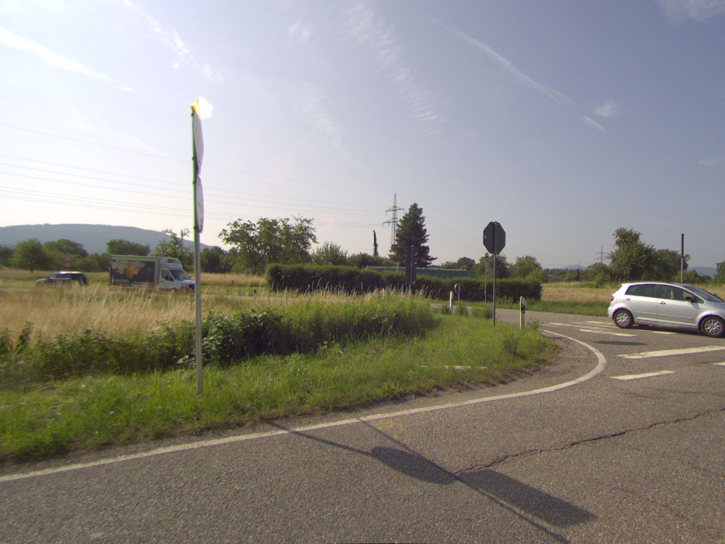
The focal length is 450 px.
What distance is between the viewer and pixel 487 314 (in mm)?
15704

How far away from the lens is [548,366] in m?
7.50

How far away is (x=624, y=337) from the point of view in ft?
38.1

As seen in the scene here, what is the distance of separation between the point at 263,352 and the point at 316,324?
124cm

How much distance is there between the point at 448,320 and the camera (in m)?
13.0

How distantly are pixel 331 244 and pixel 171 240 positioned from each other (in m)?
20.2

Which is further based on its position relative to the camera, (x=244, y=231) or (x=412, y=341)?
(x=244, y=231)

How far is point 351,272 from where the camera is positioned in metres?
37.0

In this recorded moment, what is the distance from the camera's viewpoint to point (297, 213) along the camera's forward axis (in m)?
79.5

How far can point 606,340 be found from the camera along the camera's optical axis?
11.1 meters

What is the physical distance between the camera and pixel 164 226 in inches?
2241

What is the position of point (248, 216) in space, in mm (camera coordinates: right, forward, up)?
(-14338, 57387, 6658)

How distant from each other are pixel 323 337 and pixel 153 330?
2778 millimetres

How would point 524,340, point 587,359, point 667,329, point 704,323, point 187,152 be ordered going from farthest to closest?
point 667,329
point 704,323
point 524,340
point 587,359
point 187,152

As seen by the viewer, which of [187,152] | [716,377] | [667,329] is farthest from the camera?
[667,329]

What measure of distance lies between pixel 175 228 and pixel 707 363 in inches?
2304

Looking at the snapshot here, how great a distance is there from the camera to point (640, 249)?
57.3 m

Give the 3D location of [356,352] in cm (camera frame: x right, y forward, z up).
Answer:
(-10, 725, -126)

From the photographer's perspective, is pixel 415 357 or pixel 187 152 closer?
pixel 187 152

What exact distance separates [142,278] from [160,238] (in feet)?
73.8

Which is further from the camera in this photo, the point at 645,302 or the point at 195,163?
the point at 645,302

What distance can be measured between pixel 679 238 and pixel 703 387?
13205 mm

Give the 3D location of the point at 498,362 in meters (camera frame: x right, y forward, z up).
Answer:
(2.19, 7.05, -1.41)
